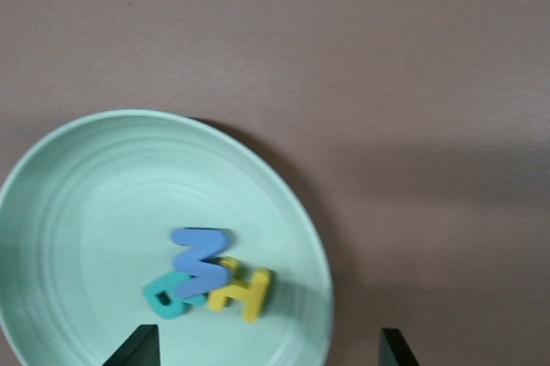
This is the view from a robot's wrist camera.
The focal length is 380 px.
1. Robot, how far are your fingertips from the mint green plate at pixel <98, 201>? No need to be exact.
14 centimetres
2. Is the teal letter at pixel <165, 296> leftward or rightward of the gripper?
left
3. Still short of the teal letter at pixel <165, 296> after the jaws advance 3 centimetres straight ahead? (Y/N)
Y
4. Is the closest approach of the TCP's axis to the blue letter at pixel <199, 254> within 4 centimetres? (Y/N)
N
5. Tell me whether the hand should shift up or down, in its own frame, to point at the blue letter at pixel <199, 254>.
up
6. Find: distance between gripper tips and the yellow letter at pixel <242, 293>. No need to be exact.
5 centimetres
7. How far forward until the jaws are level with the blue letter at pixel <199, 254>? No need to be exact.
4 centimetres
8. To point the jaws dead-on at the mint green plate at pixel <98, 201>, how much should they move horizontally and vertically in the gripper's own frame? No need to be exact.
left: 11 centimetres, up: 6 centimetres
